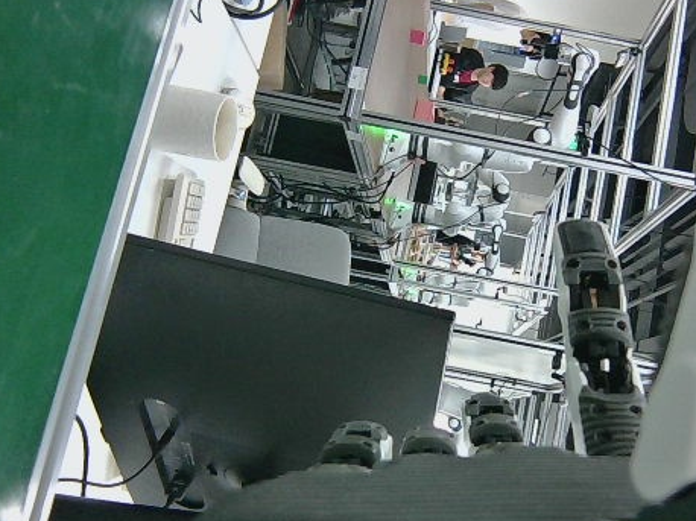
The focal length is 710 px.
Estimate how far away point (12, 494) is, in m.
0.23
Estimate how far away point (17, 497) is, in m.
0.23
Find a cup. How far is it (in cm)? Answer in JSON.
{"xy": [196, 120], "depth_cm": 84.8}
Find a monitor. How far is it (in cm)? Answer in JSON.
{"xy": [265, 356], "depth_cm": 56.4}
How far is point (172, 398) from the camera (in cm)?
62.9
